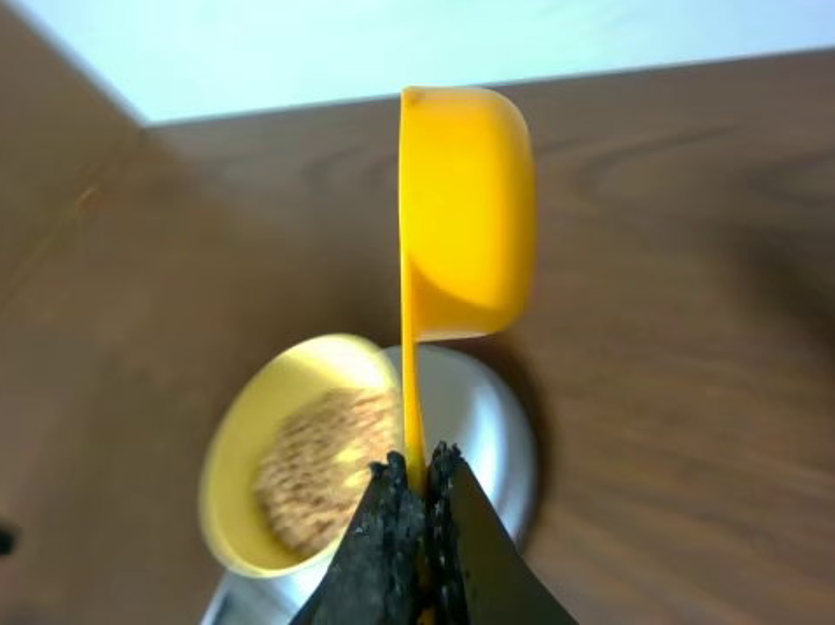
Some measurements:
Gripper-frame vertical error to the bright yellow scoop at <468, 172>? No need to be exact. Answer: You'd move 5 centimeters up.
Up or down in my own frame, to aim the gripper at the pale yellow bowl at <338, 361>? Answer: Move down.
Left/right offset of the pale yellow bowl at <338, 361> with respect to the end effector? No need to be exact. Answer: About 4 centimeters to the left.
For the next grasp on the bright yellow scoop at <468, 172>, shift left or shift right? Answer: That's right.
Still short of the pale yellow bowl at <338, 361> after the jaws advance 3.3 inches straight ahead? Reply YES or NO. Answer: YES
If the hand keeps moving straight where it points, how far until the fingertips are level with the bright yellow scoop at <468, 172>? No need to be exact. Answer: Roughly 5 centimeters.
